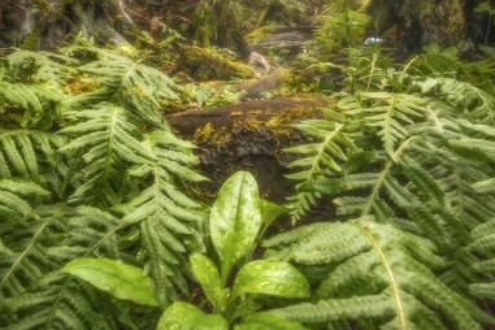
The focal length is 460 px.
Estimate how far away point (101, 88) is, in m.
0.828
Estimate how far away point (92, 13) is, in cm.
228.0
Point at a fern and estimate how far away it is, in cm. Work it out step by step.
Location: (165, 208)
Edge pixels: (164, 131), (166, 296)
Span in the image = √((166 − 164)² + (296 − 131)²) = 165 px
Real span ≈ 22.7 cm
Depth = focal length × real span / span in the image = 460 × 22.7 / 165 = 63.3 cm
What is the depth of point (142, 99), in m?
0.861
